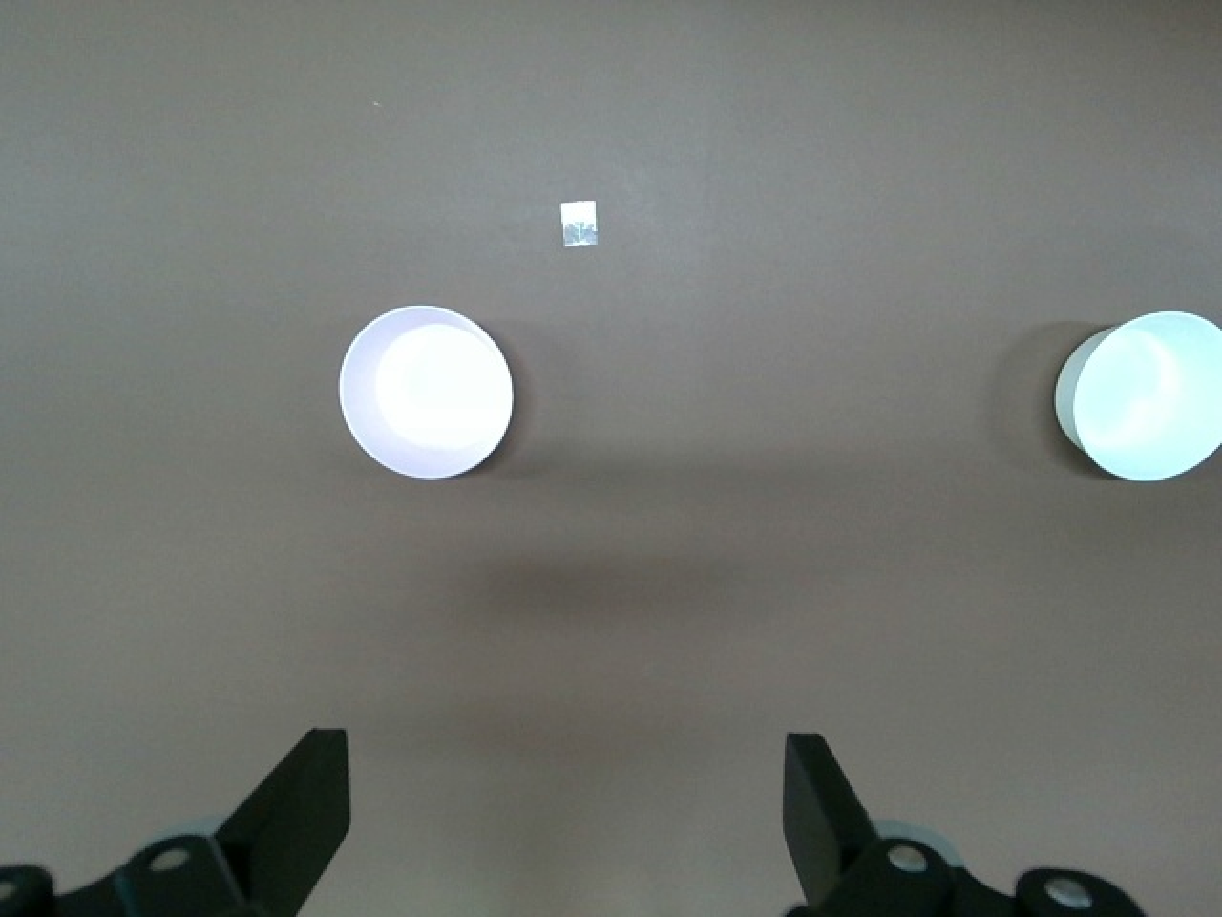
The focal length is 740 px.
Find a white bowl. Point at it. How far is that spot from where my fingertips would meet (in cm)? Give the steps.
Where the fingertips would meet: at (570, 746), depth: about 16.4 cm
White bowl: at (1142, 400), depth: about 55.3 cm
Ahead = object depth - fingertip depth = 55.3 - 16.4 = 38.9 cm
Right of the fingertips: about 40.7 cm
Down from the fingertips: about -11.2 cm
Distance = sqrt(ahead^2 + right^2 + down^2) = sqrt(38.9^2 + 40.7^2 + (-11.2)^2) = 57.4 cm
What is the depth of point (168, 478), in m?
0.569
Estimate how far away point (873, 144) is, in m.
0.522
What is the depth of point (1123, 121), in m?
0.519
